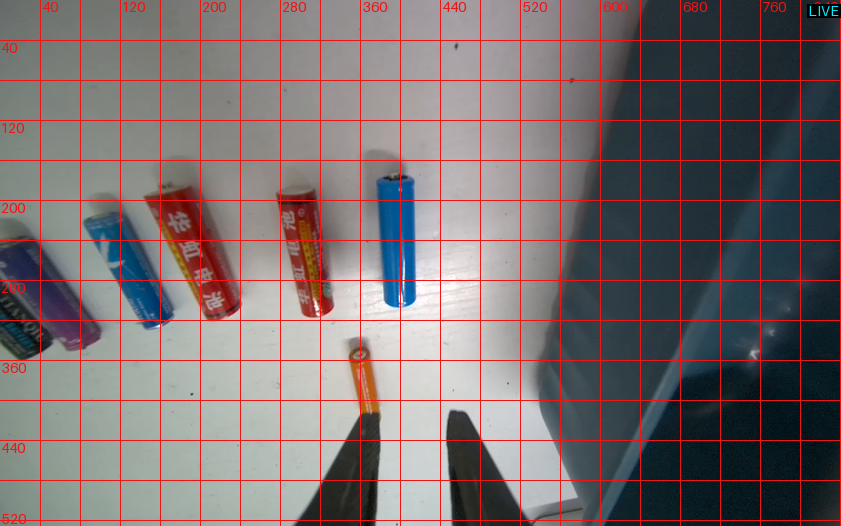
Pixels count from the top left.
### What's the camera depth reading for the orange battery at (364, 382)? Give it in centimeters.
That's 14.0 cm.

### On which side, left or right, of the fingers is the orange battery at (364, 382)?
Left, as far as I can tell.

